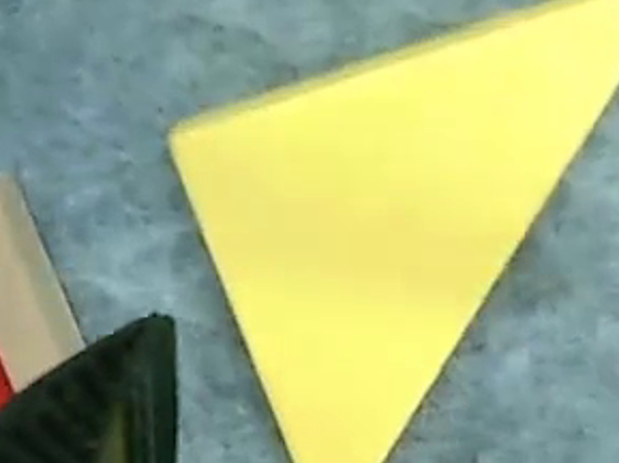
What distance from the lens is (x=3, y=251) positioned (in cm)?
13.7

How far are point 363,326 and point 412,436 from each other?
0.03 m

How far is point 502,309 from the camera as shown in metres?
0.15

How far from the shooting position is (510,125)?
130mm

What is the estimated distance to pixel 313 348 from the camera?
0.14m

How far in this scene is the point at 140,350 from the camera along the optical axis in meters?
0.11

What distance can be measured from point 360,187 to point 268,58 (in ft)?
0.07

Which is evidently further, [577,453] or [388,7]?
[577,453]

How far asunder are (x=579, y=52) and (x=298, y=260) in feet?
0.15

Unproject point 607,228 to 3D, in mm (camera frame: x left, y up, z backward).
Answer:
(-43, 1, -143)

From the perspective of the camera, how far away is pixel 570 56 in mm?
126

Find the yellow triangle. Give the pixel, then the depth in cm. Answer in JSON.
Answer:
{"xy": [412, 204], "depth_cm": 13.4}

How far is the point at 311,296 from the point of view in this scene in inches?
5.46

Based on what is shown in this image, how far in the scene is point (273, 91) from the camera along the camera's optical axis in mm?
136

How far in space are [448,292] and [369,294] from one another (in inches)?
0.43

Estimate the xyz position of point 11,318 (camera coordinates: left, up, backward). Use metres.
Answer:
(0.044, -0.013, -0.141)
